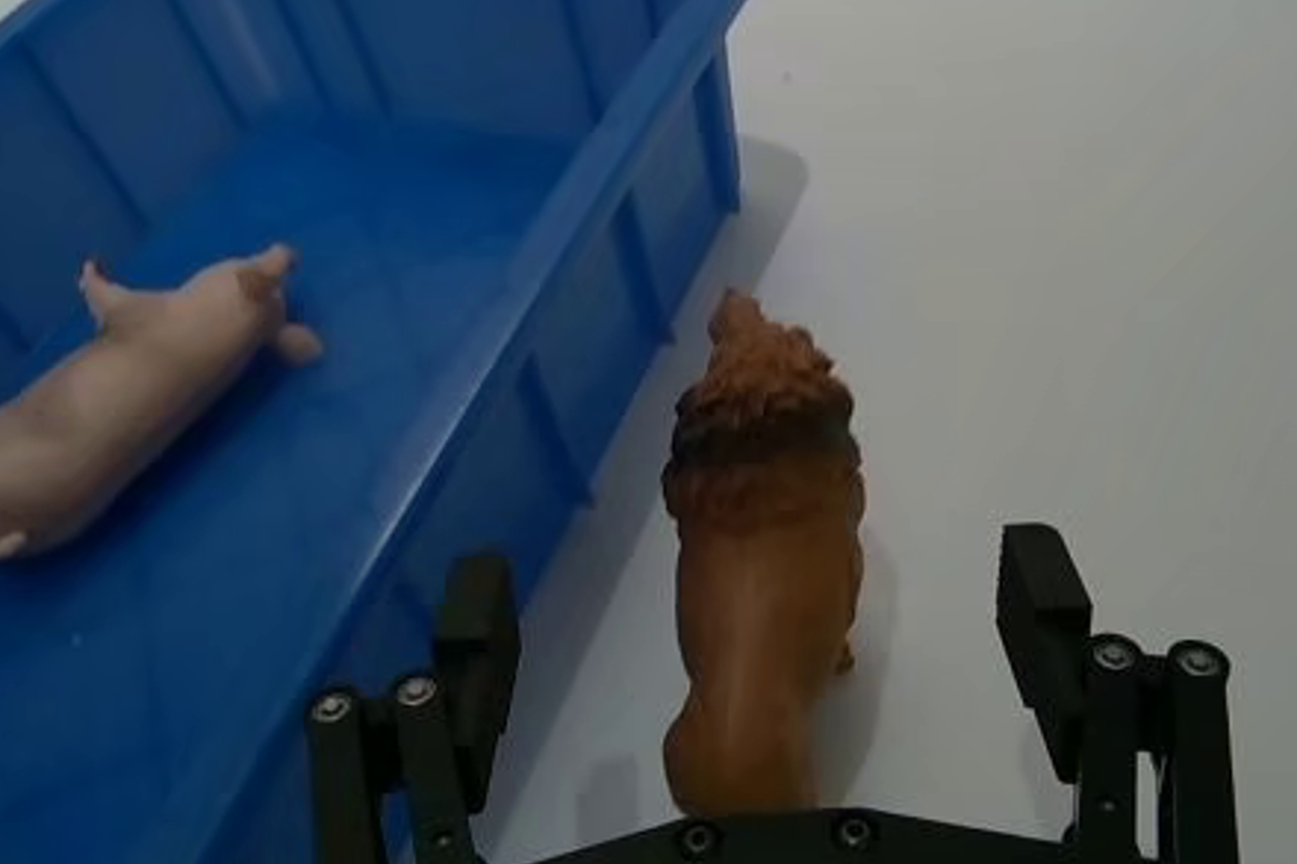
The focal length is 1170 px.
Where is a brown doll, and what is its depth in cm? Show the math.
Position in the image: (764, 582)
Endpoints: (679, 552), (862, 552)
Span in pixels = 862 − 679 = 183 px
Real span ≈ 3.0 cm
Distance = focal length × real span / span in pixels = 1170 × 3.0 / 183 = 19.2 cm
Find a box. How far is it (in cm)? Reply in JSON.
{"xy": [673, 101], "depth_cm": 23.8}
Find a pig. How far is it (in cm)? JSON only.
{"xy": [95, 390], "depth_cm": 25.0}
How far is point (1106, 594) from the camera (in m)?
0.23
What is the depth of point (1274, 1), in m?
0.34
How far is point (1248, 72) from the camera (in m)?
0.32
